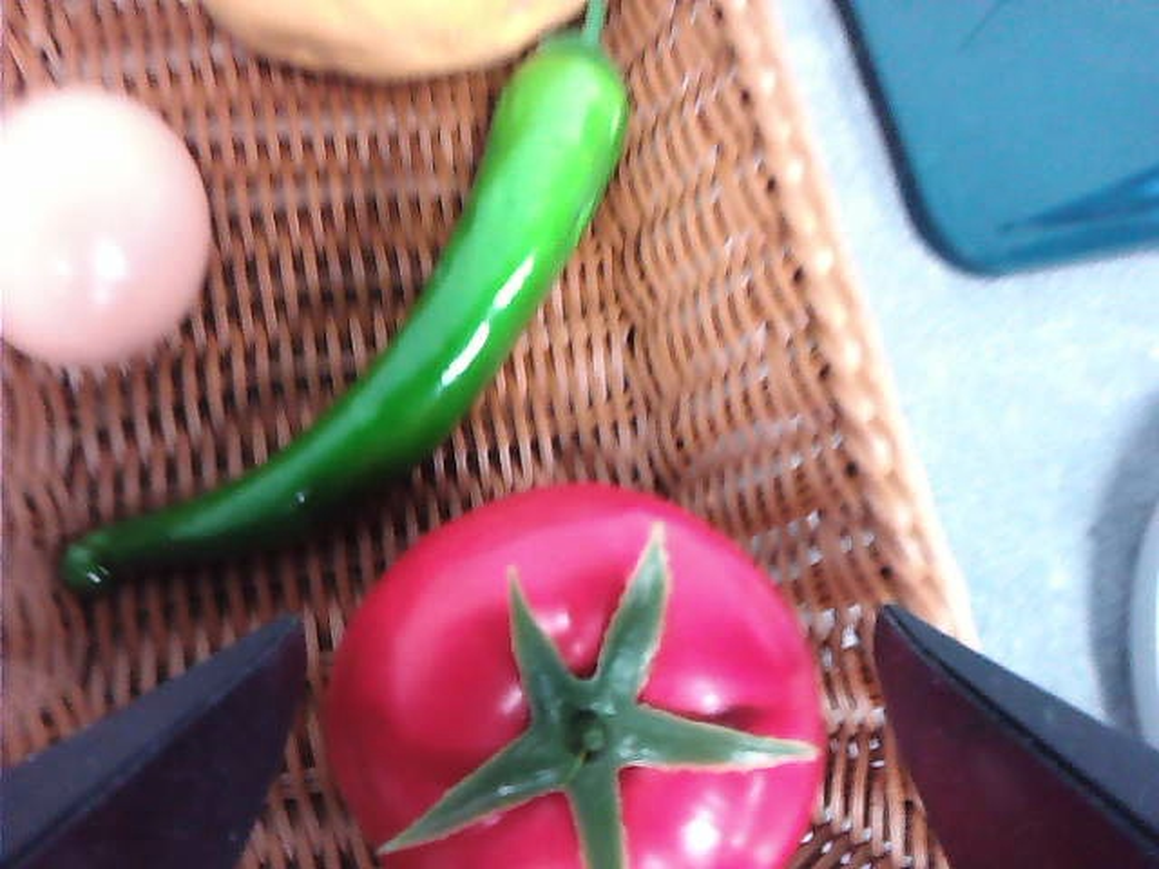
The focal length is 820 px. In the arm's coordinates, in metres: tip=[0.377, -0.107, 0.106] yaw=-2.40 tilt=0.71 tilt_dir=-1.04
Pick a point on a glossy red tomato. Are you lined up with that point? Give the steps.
Glossy red tomato: pixel (576, 696)
Spot straight below the gripper: (599, 632)
Gap right in the picture ≈ -0.003 m
Gap up in the picture ≈ -0.009 m
Picture right, in the arm's axes = (cos(yaw), sin(yaw)) = (cos(-2.40), sin(-2.40)) = (-0.737, -0.675)
Picture up, in the arm's axes = (-sin(yaw), cos(yaw)) = (0.675, -0.737)
Move = gap right × picture right + gap up × picture up = -0.003 × (-0.737, -0.675) + (-0.009) × (0.675, -0.737) = (-0.004, 0.009) m
Target = tip + move = (0.377, -0.107) + (-0.004, 0.009) = (0.373, -0.098) m
Distance to move = √((-0.004)² + 0.009²) = 0.010 m
Lined up (within 0.02 m)? 0.010 < 0.02, so yes
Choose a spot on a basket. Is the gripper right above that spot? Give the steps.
Basket: pixel (761, 346)
Spot straight below the gripper: (599, 632)
Gap right in the picture ≈ 0.042 m
Gap up in the picture ≈ 0.064 m
Picture right, in the arm's axes = (cos(yaw), sin(yaw)) = (cos(-2.40), sin(-2.40)) = (-0.737, -0.675)
Picture up, in the arm's axes = (-sin(yaw), cos(yaw)) = (0.675, -0.737)
Move = gap right × picture right + gap up × picture up = 0.042 × (-0.737, -0.675) + 0.064 × (0.675, -0.737) = (0.012, -0.076) m
Target = tip + move = (0.377, -0.107) + (0.012, -0.076) = (0.389, -0.183) m
Distance to move = √(0.012² + (-0.076)²) = 0.077 m
Lined up (within 0.02 m)? 0.077 ≥ 0.02, so no
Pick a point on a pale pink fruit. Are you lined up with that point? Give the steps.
Pale pink fruit: pixel (96, 225)
Spot straight below the gripper: (599, 632)
Gap right in the picture ≈ -0.092 m
Gap up in the picture ≈ 0.077 m
Picture right, in the arm's axes = (cos(yaw), sin(yaw)) = (cos(-2.40), sin(-2.40)) = (-0.737, -0.675)
Picture up, in the arm's axes = (-sin(yaw), cos(yaw)) = (0.675, -0.737)
Move = gap right × picture right + gap up × picture up = -0.092 × (-0.737, -0.675) + 0.077 × (0.675, -0.737) = (0.120, 0.005) m
Target = tip + move = (0.377, -0.107) + (0.120, 0.005) = (0.497, -0.102) m
Distance to move = √(0.120² + 0.005²) = 0.120 m
Lined up (within 0.02 m)? 0.120 ≥ 0.02, so no
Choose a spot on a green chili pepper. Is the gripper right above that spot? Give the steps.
Green chili pepper: pixel (419, 346)
Spot straight below the gripper: (599, 632)
Gap right in the picture ≈ -0.030 m
Gap up in the picture ≈ 0.063 m
Picture right, in the arm's axes = (cos(yaw), sin(yaw)) = (cos(-2.40), sin(-2.40)) = (-0.737, -0.675)
Picture up, in the arm's axes = (-sin(yaw), cos(yaw)) = (0.675, -0.737)
Move = gap right × picture right + gap up × picture up = -0.030 × (-0.737, -0.675) + 0.063 × (0.675, -0.737) = (0.065, -0.026) m
Target = tip + move = (0.377, -0.107) + (0.065, -0.026) = (0.442, -0.133) m
Distance to move = √(0.065² + (-0.026)²) = 0.070 m
Lined up (within 0.02 m)? 0.070 ≥ 0.02, so no
